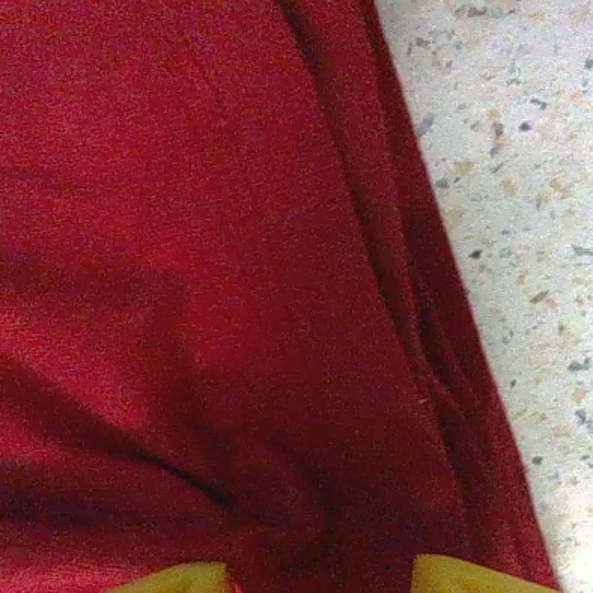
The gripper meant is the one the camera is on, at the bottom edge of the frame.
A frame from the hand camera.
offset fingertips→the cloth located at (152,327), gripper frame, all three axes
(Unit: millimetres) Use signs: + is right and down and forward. [-34, -26, 43]
